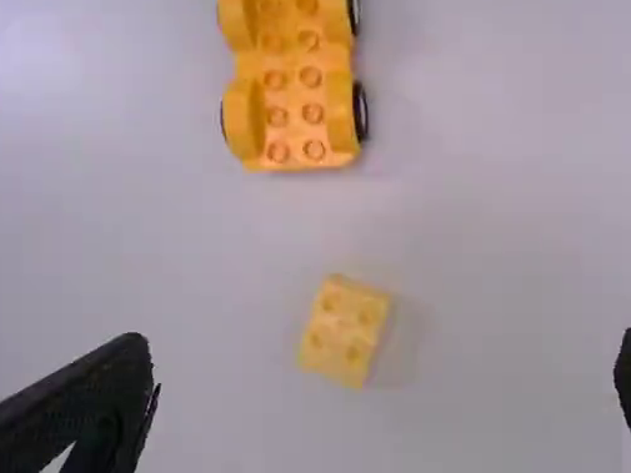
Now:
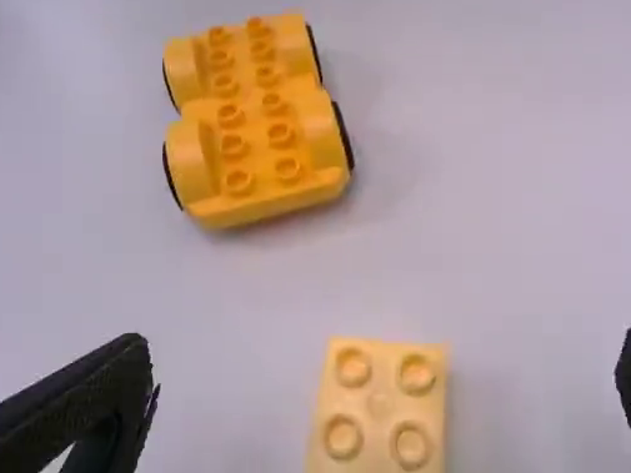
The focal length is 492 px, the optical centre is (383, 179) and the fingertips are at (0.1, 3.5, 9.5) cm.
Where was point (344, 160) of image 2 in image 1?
[355, 143]
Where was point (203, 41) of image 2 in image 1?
out of view
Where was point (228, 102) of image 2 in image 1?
[272, 66]
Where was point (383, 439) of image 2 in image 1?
[341, 343]
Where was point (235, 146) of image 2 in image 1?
[276, 115]
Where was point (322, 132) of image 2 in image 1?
[341, 121]
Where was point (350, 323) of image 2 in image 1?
[350, 259]
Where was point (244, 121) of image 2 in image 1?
[284, 88]
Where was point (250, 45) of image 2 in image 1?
out of view
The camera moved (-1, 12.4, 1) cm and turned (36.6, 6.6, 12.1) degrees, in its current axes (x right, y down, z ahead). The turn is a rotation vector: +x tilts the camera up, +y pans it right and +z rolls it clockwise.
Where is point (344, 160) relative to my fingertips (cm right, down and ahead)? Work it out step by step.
Same point in image 1: (355, 143)
Lens distortion: small
Without the rotation = (355, 143) rotated by (-36.6, -6.6, -12.1) degrees = (316, 507)
Parallax in y = 507 − 160 = 347 px
Pixels from centre = 507 − 179 = 328 px
Depth = (focal length × move down − pixels from centre × move ahead) ÷ parallax = (492 × 12.4 − 328 × 1) ÷ 347 = (6100.8 − 328) ÷ 347 = 5772.8 ÷ 347 = 16.6 cm
Right of the camera = (x − centre x) × depth ÷ focal length = (344 − 383) × 16.6 ÷ 492 = -1.3 cm
Down from the camera = (y − centre y) × depth ÷ focal length = (160 − 179) × 16.6 ÷ 492 = -0.6 cm
Offset = (right, down, depth) − fingertips = (-1.3, -0.6, 16.6) − (0.1, 3.5, 9.5) = (-1.4, -4.1, 7.1) cm
Between the fingers? no
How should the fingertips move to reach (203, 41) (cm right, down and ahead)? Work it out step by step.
Same point in image 1: out of view, so can't triangulate
Depth ≈ 20.1 cm
Right of the camera = (x − centre x) × depth ÷ focal length = (203 − 383) × 20.1 ÷ 492 = -7.4 cm
Down from the camera = (y − centre y) × depth ÷ focal length = (41 − 179) × 20.1 ÷ 492 = -5.6 cm
Offset = (right, down, depth) − fingertips = (-7.4, -5.6, 20.1) − (0.1, 3.5, 9.5) = (-7.5, -9.1, 10.6) cm
Between the fingers? no
